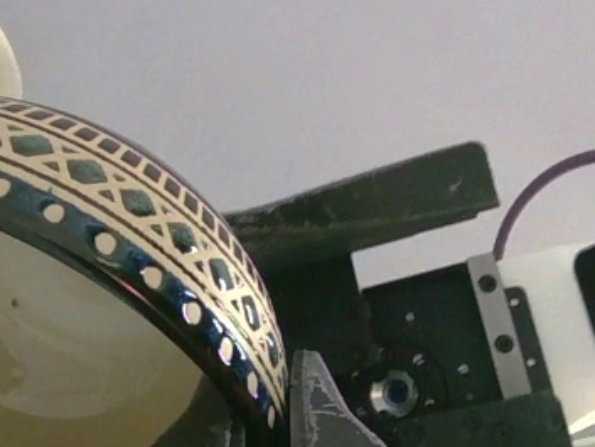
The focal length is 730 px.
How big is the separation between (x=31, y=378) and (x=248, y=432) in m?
0.094

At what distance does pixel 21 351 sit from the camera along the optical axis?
0.167 meters

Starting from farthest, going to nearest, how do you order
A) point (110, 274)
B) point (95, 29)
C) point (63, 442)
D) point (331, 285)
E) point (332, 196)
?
1. point (95, 29)
2. point (331, 285)
3. point (332, 196)
4. point (63, 442)
5. point (110, 274)

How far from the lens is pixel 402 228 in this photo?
8.90 inches

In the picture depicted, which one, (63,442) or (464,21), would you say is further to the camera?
(464,21)

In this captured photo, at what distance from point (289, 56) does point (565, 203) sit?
34.4 cm

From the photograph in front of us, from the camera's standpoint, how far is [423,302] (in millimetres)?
248

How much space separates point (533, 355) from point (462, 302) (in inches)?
1.11

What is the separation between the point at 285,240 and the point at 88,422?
0.248 ft

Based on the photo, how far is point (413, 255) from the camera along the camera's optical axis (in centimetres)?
81.8

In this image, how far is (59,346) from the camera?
16.5 cm

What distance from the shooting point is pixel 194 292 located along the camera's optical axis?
10.3 centimetres

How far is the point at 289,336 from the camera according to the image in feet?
0.793

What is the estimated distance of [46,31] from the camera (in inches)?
29.55

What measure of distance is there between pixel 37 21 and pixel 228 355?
729 mm

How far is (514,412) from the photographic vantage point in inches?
8.67

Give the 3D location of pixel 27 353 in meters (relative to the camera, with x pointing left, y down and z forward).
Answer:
(0.063, 0.030, 0.167)

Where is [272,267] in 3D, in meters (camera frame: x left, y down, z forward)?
(0.008, 0.014, 0.232)

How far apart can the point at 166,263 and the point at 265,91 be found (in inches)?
27.25

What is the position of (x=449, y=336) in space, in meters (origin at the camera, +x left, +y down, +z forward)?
(-0.051, 0.038, 0.244)

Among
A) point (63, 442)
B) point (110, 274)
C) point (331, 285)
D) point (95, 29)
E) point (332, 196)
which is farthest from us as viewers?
point (95, 29)

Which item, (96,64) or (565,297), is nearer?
(565,297)
